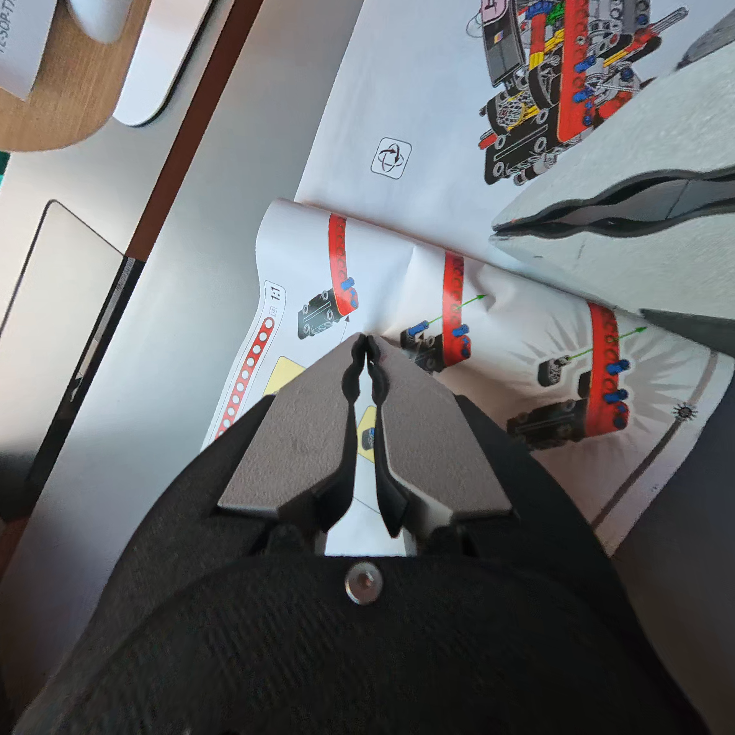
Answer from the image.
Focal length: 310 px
Find the distance between the grey tabletop near (190, 318) and the camera.
(A) 18.8 inches (B) 7.6 inches (C) 4.9 inches (D) 12.0 inches
(B)
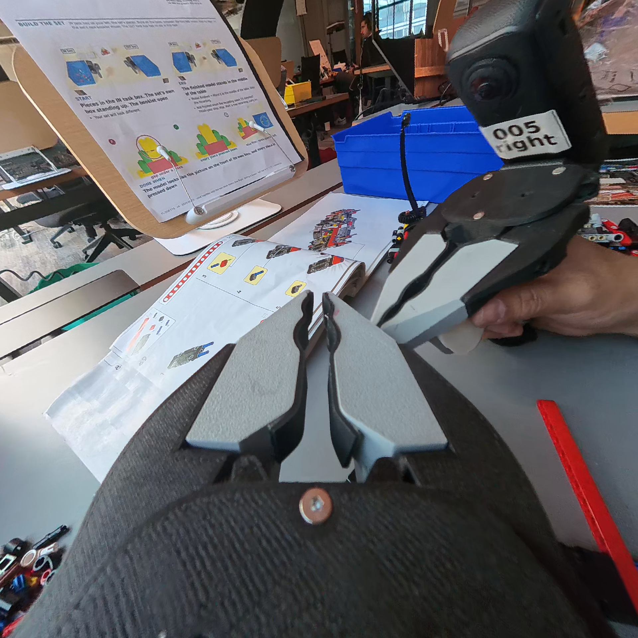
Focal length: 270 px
Find the distance between the blue bin near (414, 162) and the camera.
(A) 7.8 inches (B) 16.6 inches (C) 3.6 inches (D) 1.7 inches
(B)
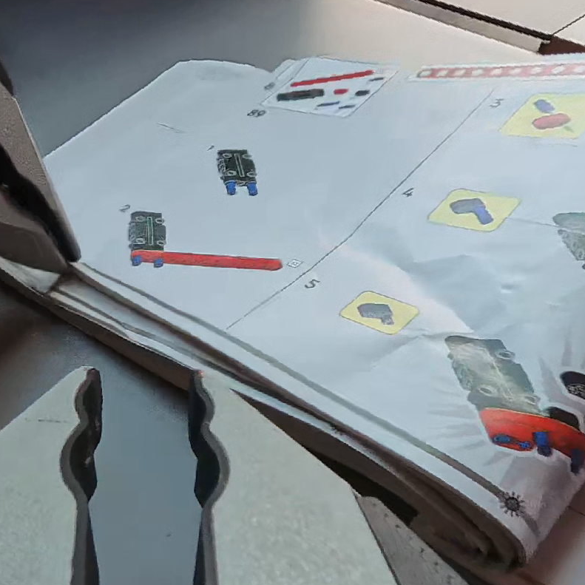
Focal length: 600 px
Find the distance between point (163, 103) and the camera.
(A) 14.1 inches (B) 20.6 inches
(A)
